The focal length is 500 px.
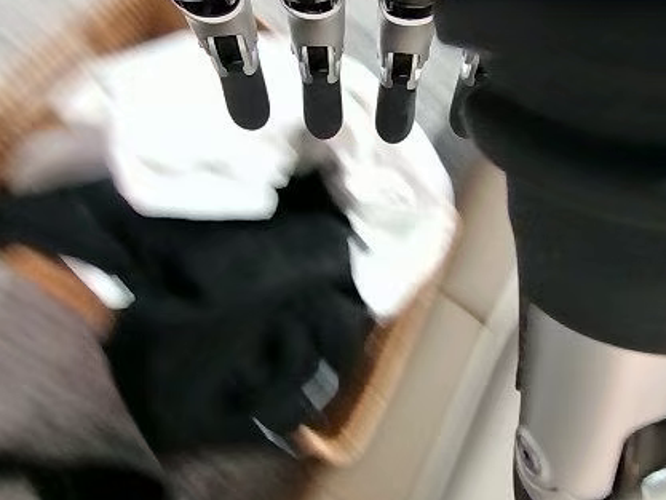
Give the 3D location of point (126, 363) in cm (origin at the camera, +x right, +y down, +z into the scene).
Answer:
(-13.5, 7.3, 33.1)

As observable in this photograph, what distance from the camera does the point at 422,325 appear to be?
0.472 meters

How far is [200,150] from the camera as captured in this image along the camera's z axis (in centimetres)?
35.8

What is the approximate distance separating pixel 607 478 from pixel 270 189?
0.323 m

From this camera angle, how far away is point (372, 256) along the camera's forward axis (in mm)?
414

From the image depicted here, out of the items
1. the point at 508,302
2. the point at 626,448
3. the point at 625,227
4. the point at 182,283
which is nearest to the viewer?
the point at 625,227

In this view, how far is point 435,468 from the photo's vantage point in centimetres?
41.0

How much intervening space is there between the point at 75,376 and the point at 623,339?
23.20 inches

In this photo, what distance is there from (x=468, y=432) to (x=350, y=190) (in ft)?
0.727

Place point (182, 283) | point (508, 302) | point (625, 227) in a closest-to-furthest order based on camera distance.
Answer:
point (625, 227), point (182, 283), point (508, 302)

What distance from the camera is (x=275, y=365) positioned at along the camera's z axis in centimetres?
35.1

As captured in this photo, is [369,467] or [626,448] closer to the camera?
[626,448]

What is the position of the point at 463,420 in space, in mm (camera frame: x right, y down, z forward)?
(110, 144, 424)

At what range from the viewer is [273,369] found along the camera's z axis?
351mm

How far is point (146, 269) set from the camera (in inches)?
13.32

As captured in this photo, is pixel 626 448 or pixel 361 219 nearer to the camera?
pixel 626 448

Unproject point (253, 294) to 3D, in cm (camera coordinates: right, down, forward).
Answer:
(-5.5, 3.0, 33.9)

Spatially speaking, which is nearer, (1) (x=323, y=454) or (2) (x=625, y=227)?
(2) (x=625, y=227)

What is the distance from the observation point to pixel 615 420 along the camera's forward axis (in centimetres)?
7.6

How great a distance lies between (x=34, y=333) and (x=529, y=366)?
0.580m

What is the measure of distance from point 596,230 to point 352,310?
13.29 inches

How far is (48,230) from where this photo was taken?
33.2cm

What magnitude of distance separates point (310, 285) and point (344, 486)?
6.71 inches
